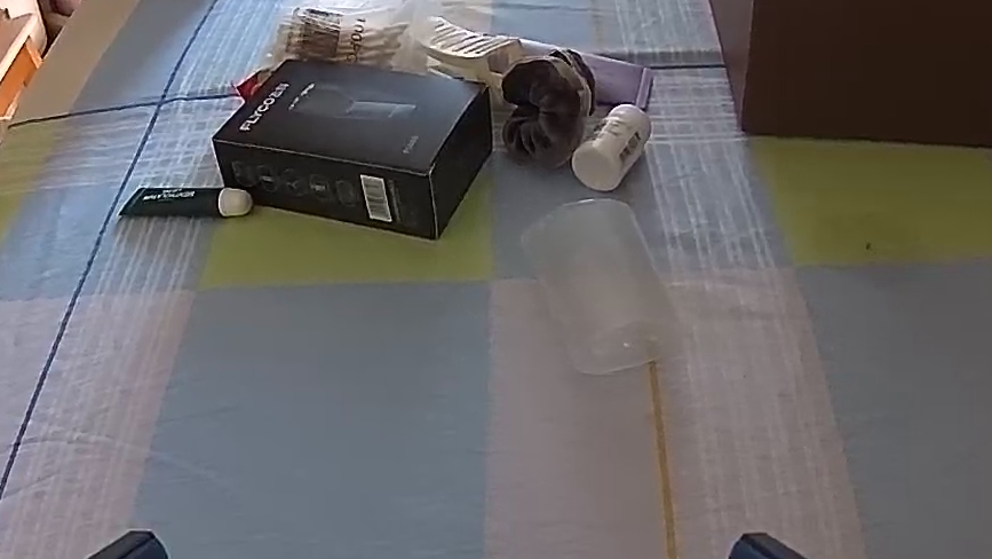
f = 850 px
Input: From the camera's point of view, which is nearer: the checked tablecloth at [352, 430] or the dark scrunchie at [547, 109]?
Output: checked tablecloth
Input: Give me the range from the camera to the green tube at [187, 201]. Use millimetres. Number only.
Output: 455
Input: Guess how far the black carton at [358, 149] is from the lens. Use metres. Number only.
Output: 0.410
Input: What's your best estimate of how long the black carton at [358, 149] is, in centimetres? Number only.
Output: 13.9
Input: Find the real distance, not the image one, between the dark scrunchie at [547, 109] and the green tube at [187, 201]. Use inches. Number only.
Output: 8.0
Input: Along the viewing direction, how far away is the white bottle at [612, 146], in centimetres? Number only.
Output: 41.9
